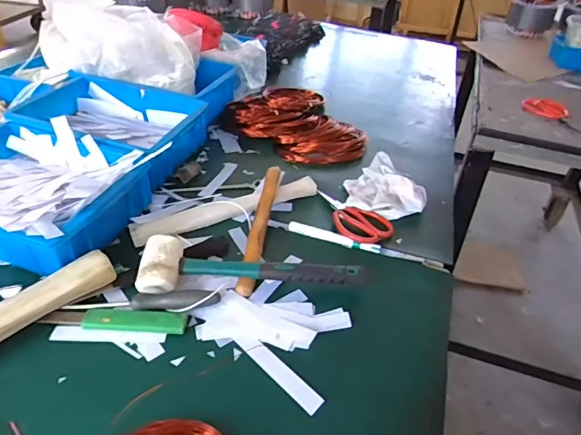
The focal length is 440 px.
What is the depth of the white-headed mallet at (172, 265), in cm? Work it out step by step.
Endpoints: (137, 269), (364, 270)
Real span: about 29.0 cm
Span in pixels = sqrt((364 - 137)^2 + (270 - 269)^2) = 227 px
Distance = focal length * real span / span in pixels = 440 * 29.0 / 227 = 56.2 cm
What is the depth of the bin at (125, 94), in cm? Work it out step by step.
Endpoints: (8, 116), (207, 106)
Real span: about 35.9 cm
Span in pixels = sqrt((207 - 8)^2 + (116 - 106)^2) = 199 px
Distance = focal length * real span / span in pixels = 440 * 35.9 / 199 = 79.4 cm
